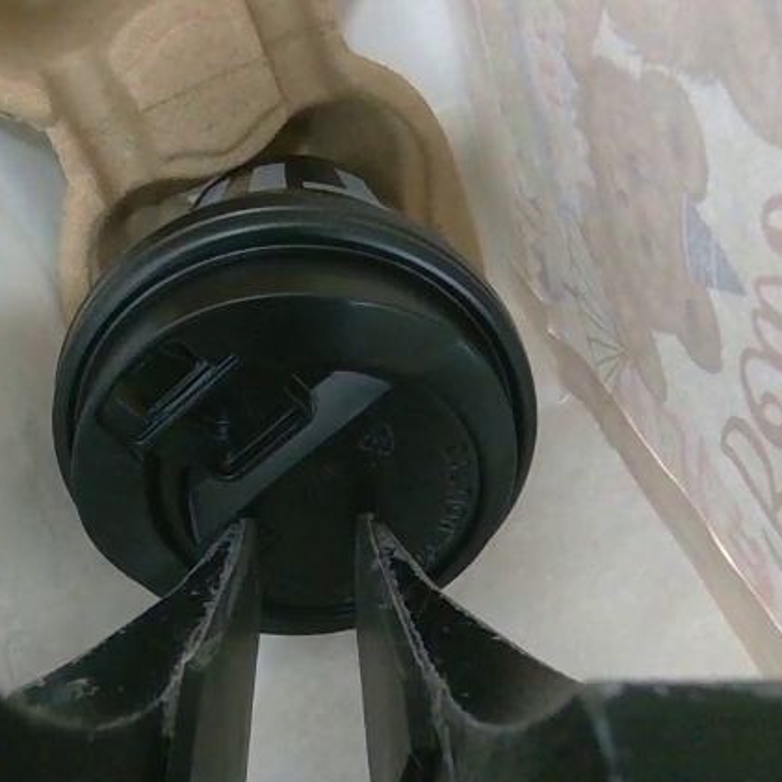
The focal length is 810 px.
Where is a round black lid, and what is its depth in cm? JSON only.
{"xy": [294, 376], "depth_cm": 14.3}
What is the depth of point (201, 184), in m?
0.200
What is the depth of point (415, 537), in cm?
16.7
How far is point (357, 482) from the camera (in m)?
0.157
